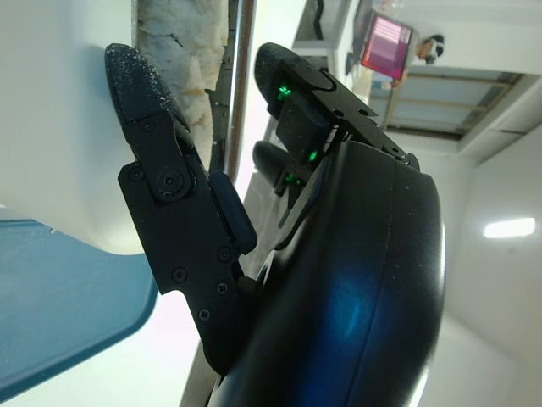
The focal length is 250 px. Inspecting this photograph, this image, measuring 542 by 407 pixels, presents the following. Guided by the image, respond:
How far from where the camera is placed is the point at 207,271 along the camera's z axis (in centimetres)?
7.2

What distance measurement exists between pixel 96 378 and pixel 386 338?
40.3 centimetres

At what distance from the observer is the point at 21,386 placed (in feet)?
0.75

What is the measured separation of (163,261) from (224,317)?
2.3 centimetres

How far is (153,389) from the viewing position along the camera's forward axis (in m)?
0.43

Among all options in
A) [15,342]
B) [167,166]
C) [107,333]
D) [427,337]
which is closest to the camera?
[427,337]

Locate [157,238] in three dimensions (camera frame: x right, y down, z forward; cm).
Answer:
(-3.0, 1.1, 7.3)

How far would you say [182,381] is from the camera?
1.698ft

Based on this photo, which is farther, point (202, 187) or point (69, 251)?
point (69, 251)

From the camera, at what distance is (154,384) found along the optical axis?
0.43m

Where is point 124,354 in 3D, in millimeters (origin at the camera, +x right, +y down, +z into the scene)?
(-191, 215, 349)

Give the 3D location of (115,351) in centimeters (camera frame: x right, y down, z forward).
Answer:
(-19.4, 20.2, 33.4)

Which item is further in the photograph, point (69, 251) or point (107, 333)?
point (107, 333)

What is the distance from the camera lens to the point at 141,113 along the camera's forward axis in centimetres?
7.7

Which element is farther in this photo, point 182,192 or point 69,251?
point 69,251

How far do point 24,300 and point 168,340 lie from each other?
27.1cm

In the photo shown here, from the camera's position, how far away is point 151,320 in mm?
383

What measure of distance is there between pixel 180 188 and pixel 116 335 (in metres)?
0.35

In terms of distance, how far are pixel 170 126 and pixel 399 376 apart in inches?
3.31

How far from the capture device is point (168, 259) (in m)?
0.07

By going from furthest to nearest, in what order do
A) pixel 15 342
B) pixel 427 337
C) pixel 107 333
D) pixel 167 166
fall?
pixel 107 333
pixel 15 342
pixel 167 166
pixel 427 337

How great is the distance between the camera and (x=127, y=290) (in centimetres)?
33.2
